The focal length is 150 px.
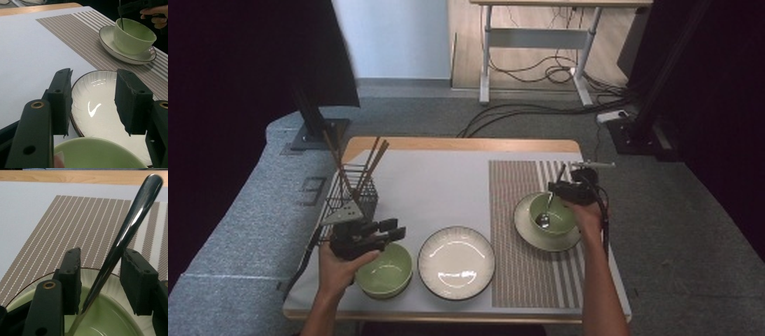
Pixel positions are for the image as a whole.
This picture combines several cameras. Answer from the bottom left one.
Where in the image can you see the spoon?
[125,234]

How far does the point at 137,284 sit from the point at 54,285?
0.134 ft

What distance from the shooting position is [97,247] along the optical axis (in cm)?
22.3

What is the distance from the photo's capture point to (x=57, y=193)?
31.9 cm

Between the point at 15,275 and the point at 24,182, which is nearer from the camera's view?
the point at 15,275

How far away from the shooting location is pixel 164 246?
0.200m

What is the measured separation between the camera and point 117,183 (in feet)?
1.034

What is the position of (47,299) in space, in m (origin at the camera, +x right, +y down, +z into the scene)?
(-0.015, 0.019, 0.061)

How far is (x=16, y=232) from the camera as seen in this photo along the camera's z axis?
0.281 m

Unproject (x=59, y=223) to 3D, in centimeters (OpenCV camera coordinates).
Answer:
(-4.3, -5.0, 26.8)

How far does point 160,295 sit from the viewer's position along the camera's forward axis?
0.066m

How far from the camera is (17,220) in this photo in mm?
300

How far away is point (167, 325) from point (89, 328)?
0.341 ft

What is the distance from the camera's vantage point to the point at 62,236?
25.1 centimetres

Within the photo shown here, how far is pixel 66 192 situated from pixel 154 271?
28.4 cm

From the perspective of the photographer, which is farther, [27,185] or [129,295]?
[27,185]

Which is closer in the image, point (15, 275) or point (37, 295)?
point (37, 295)

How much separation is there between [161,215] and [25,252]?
0.222 m
